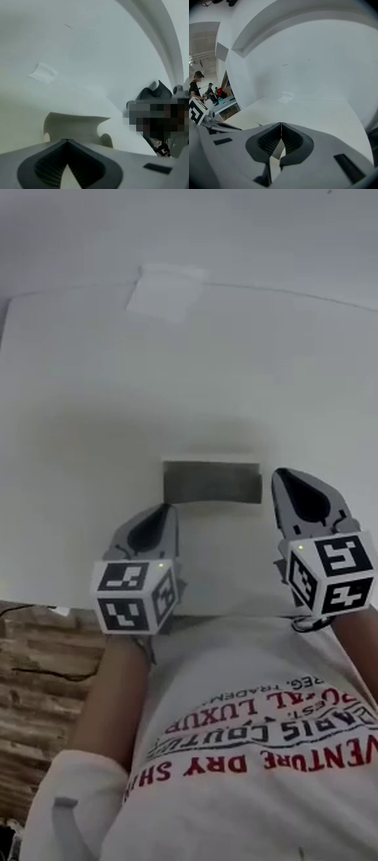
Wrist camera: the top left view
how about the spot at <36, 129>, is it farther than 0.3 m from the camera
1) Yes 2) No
2)
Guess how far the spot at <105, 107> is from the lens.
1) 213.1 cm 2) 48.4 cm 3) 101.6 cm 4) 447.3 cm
2)
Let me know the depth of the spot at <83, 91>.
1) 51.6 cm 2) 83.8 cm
1)
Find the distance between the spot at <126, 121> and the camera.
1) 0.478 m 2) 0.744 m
1)
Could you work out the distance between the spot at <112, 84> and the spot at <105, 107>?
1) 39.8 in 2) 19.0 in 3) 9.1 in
3)
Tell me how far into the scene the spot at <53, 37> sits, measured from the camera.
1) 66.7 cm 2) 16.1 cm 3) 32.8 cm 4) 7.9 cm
3)
